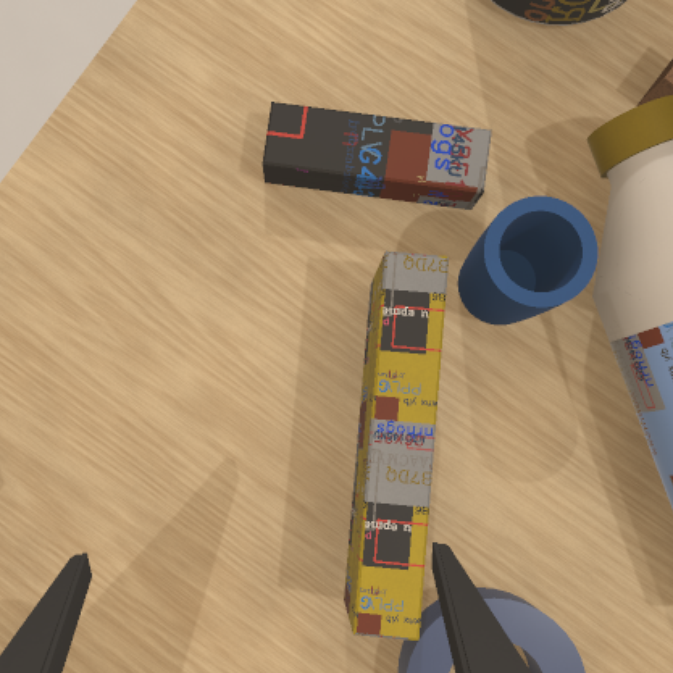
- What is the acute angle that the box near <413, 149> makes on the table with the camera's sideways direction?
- 8 deg
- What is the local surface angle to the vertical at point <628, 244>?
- 25 deg
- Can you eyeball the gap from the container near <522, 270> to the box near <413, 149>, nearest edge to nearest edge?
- 0.5 inches
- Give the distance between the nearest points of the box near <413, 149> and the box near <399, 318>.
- 1.2 inches
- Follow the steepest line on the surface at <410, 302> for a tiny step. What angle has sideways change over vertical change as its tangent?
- 90 deg
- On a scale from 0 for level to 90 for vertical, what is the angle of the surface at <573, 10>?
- 90 deg
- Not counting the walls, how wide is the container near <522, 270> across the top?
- 1.0 inches
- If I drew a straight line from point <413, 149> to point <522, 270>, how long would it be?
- 2.2 inches
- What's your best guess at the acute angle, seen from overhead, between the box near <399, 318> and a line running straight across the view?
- 85 deg
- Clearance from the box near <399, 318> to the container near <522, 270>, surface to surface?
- 0.4 inches
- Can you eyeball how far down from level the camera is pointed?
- 82 deg
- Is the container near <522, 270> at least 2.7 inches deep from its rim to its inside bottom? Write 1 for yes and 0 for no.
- 0
